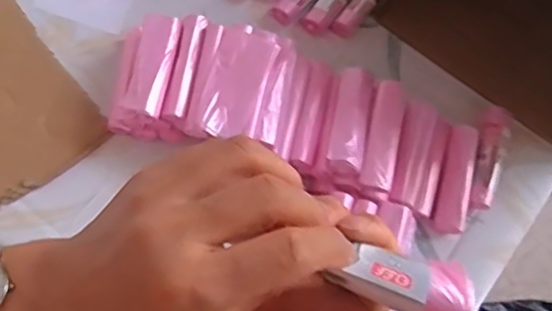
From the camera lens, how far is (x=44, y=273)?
270 millimetres

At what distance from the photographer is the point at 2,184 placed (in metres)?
0.625

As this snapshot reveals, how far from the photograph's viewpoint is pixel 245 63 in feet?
2.130

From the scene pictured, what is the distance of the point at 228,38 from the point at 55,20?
0.217 m

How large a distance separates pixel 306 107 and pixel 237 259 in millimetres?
467

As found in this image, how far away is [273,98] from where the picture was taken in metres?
0.668

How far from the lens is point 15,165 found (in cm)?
63.3

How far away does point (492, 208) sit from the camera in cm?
79.2

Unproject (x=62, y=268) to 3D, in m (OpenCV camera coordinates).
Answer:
(-0.096, 0.052, 0.267)

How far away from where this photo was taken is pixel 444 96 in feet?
2.629

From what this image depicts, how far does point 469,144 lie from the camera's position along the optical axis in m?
0.780

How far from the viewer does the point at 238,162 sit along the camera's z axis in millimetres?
268

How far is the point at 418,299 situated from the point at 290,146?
0.390m

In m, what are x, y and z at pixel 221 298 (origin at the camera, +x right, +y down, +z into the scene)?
(-0.022, 0.054, 0.239)

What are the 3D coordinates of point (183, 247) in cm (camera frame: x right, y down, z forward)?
(-3.6, 3.5, 23.7)

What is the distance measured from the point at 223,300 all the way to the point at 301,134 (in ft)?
1.497
